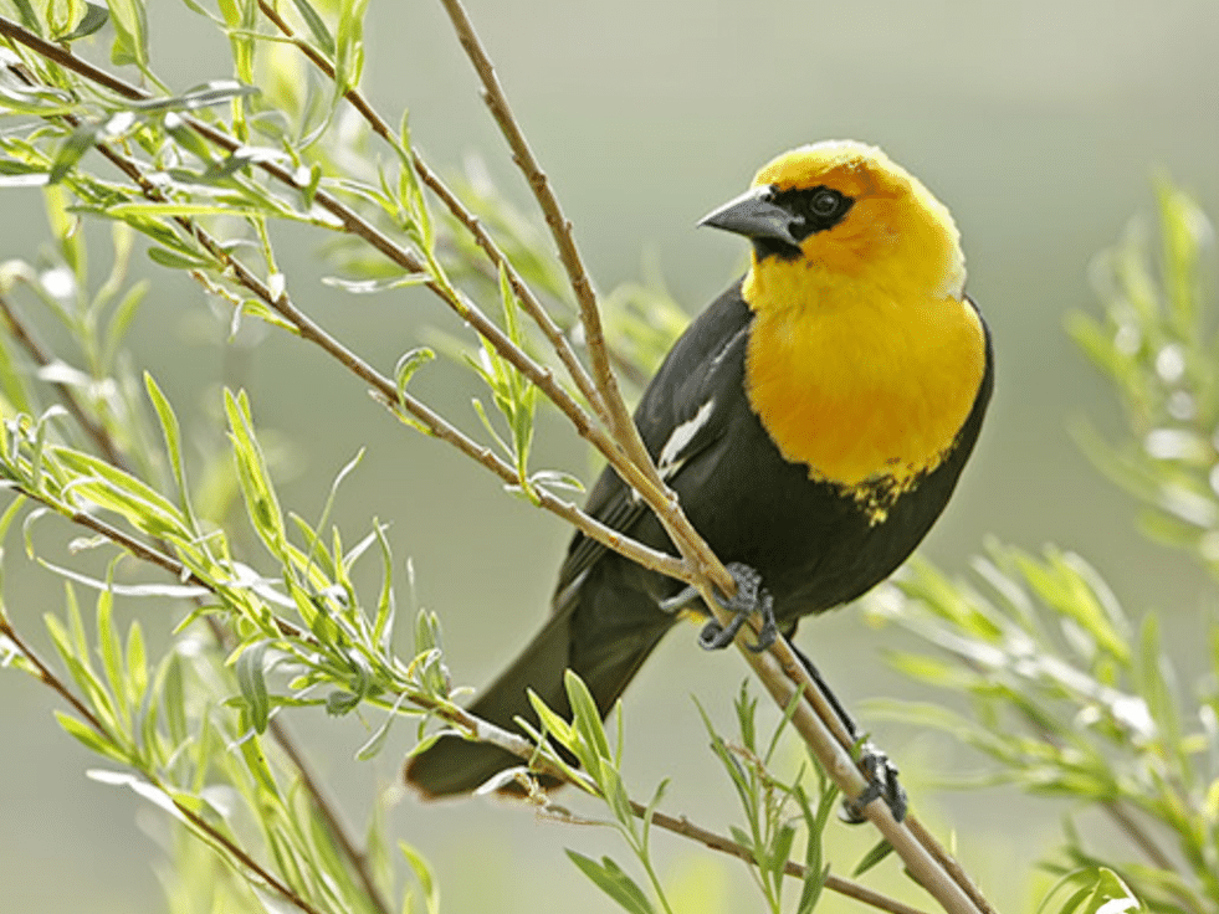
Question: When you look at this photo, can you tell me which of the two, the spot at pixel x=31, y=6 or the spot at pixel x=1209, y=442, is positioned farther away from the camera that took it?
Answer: spot at pixel x=1209, y=442

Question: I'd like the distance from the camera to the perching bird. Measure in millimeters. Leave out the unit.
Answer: 678

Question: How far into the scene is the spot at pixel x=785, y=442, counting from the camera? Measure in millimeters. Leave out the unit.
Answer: 677

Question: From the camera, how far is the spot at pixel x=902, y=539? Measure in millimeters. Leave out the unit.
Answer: 673

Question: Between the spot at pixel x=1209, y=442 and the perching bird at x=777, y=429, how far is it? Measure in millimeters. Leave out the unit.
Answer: 99

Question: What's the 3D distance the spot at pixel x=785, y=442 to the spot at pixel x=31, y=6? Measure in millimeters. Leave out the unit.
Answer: 283

